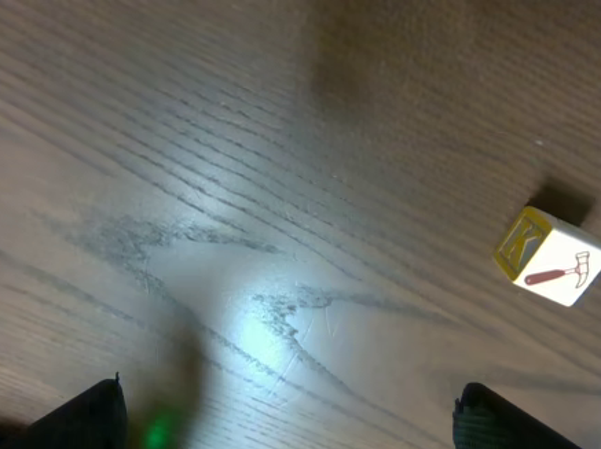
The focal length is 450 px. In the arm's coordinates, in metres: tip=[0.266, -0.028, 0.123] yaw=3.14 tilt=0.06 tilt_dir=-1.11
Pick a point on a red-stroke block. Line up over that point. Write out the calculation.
Red-stroke block: pixel (552, 257)
Going straight down, the gripper lands at: (298, 209)
Gap right in the picture ≈ 0.110 m
Gap up in the picture ≈ -0.009 m
Picture right, in the arm's axes = (cos(yaw), sin(yaw)) = (cos(3.14), sin(3.14)) = (-1.000, 0.002)
Picture up, in the arm's axes = (-sin(yaw), cos(yaw)) = (-0.002, -1.000)
Move = gap right × picture right + gap up × picture up = 0.110 × (-1.000, 0.002) + (-0.009) × (-0.002, -1.000) = (-0.110, 0.009) m
Target = tip + move = (0.266, -0.028) + (-0.110, 0.009) = (0.156, -0.019) m
Length of the move = √((-0.110)² + 0.009²) = 0.110 m
Lined up to begin with (within 0.02 m)? 0.110 ≥ 0.02, so no
